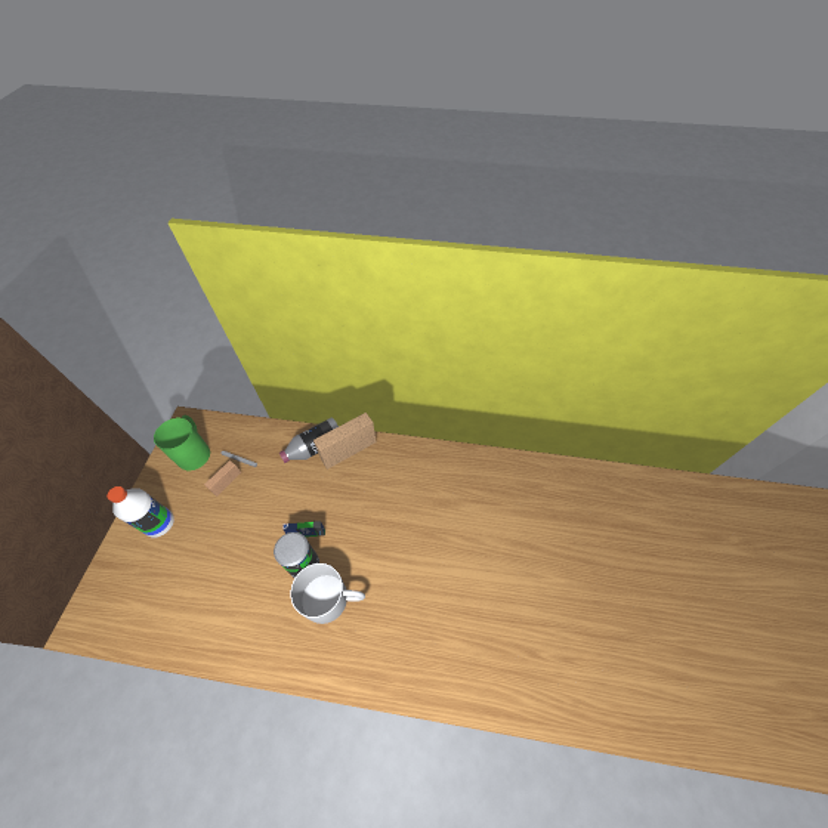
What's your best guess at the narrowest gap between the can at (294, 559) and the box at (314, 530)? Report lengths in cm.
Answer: 2.7 cm
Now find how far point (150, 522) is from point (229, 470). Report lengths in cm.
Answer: 18.7 cm
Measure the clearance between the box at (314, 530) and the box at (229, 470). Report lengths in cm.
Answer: 20.3 cm
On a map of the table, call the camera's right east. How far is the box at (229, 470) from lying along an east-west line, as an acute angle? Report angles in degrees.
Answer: 54 deg
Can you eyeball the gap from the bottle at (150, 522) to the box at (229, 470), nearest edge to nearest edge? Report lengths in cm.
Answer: 9.2 cm
